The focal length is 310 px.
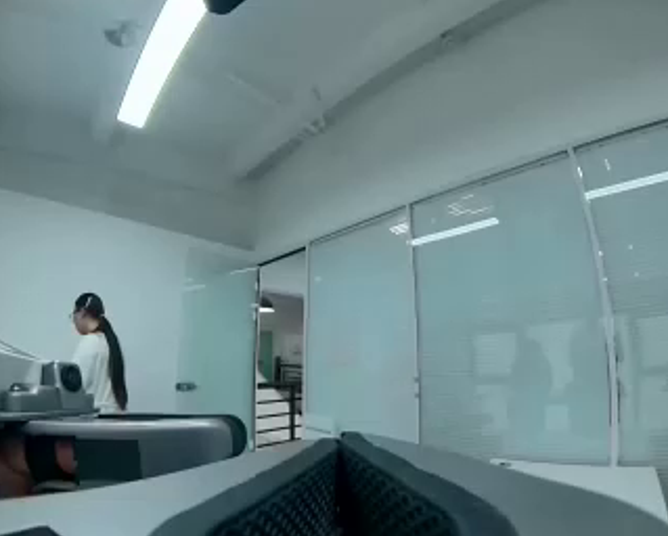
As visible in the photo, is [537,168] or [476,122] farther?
[476,122]

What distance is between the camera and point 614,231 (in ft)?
3.931

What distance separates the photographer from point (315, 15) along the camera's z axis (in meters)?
1.807

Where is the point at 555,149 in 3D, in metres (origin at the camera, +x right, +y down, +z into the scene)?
(1.191, -0.652, 1.436)

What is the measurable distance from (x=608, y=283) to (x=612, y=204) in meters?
0.398

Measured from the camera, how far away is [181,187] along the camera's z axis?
9.664 feet

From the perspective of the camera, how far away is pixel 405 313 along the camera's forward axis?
1948 millimetres

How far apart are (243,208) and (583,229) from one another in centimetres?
304.8

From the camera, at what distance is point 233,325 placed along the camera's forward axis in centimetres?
302.4

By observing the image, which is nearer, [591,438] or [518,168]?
[591,438]

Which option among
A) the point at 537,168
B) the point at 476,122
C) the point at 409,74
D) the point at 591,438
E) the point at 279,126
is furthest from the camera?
the point at 279,126

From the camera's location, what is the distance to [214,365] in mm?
2827

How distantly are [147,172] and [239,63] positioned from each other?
54.25 inches

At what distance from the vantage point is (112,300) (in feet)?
7.810

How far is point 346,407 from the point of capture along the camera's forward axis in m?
2.125

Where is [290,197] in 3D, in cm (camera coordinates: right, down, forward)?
(-43.3, -69.1, 306.4)

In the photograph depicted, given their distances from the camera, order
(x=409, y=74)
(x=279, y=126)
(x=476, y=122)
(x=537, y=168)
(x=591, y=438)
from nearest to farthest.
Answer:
1. (x=591, y=438)
2. (x=537, y=168)
3. (x=476, y=122)
4. (x=409, y=74)
5. (x=279, y=126)

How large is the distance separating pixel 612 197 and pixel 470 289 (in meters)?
0.891

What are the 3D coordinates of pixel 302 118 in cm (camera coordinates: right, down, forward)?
(-28.2, -131.5, 263.7)

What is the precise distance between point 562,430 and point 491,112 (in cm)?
185.3

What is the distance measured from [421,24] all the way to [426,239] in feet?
4.880

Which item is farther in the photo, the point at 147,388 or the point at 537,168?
the point at 147,388

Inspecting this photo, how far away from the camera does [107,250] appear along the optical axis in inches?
95.66
